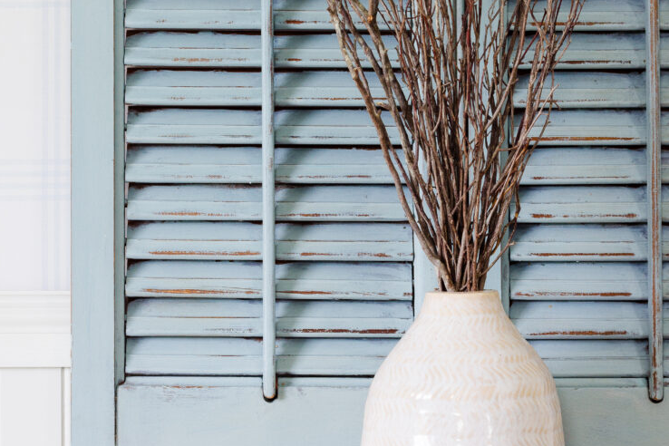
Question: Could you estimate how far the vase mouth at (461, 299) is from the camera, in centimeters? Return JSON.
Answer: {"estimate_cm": 114.0}

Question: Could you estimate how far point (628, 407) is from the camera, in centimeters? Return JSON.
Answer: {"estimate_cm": 125.7}

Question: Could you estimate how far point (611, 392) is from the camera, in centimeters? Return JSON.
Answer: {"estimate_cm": 125.9}

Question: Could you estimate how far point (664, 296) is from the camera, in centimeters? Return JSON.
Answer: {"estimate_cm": 127.8}

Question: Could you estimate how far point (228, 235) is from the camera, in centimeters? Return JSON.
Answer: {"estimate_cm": 127.5}

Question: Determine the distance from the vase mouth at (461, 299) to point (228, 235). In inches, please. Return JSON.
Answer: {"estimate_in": 8.8}

